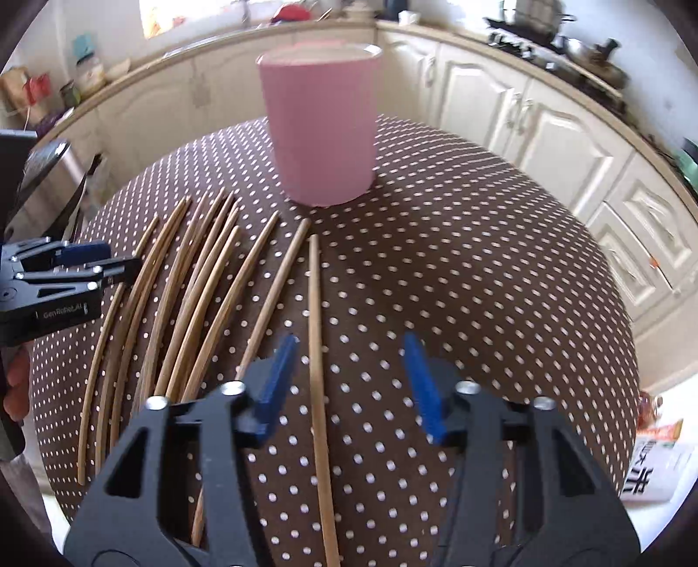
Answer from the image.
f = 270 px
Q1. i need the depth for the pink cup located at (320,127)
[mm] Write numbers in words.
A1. one hundred forty-five millimetres

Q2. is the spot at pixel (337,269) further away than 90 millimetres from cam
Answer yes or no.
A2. yes

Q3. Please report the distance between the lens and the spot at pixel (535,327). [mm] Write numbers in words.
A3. one hundred thirty-nine millimetres

